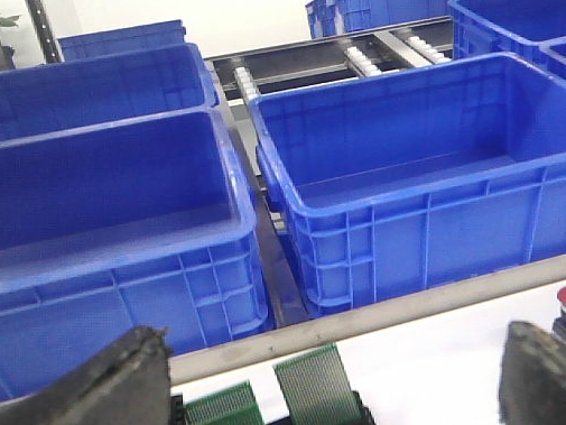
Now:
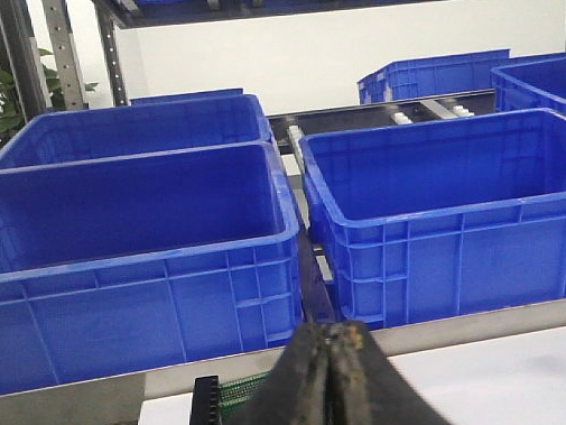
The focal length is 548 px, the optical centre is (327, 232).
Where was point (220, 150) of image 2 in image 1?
[162, 120]
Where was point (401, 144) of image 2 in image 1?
[358, 100]
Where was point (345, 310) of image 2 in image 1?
[311, 292]
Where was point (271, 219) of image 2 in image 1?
[225, 188]
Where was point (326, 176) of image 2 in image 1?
[281, 143]
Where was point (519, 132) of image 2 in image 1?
[480, 80]
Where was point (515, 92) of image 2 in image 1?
[474, 29]
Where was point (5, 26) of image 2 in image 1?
out of view
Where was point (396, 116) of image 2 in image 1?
[349, 51]
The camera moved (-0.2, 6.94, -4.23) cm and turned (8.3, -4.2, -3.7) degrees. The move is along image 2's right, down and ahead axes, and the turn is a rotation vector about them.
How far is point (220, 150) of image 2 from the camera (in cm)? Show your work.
Same point in image 1: (162, 120)
Lens distortion: small
With the camera's turn undone = (162, 120) rotated by (-8.3, 4.2, 3.7) degrees = (212, 193)
Disparity in y = 193 − 150 = 43 px
Pixels from centre = 193 − 232 = -39 px
Depth = (focal length × move down − pixels from centre × move ahead) / disparity = (548 × 6.94 − (-39) × (-4.23)) / 43 = (3803.12 − 164.97) / 43 = 3638.15 / 43 = 84.6 cm
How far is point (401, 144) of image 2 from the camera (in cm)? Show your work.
Same point in image 1: (358, 100)
Lens distortion: small
With the camera's turn undone = (358, 100) rotated by (-8.3, 4.2, 3.7) degrees = (403, 185)
Disparity in y = 185 − 144 = 41 px
Pixels from centre = 185 − 232 = -47 px
Depth = (focal length × move down − pixels from centre × move ahead) / disparity = (548 × 6.94 − (-47) × (-4.23)) / 41 = (3803.12 − 198.81) / 41 = 3604.31 / 41 = 87.9 cm
